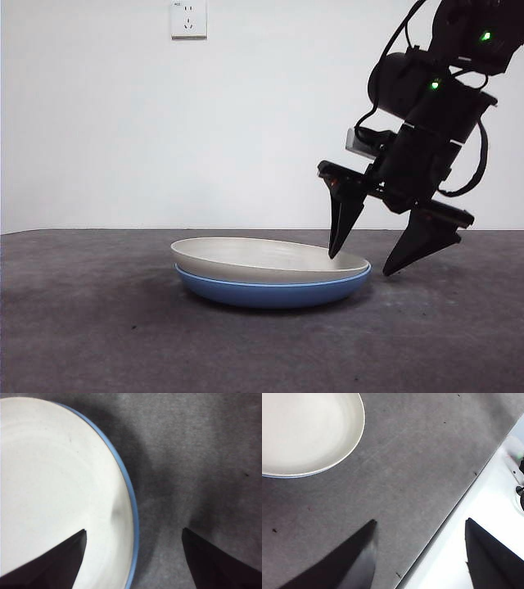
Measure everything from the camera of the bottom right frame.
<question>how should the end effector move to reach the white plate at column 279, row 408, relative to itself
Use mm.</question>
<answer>Left 175 millimetres, up 5 millimetres, forward 244 millimetres.</answer>
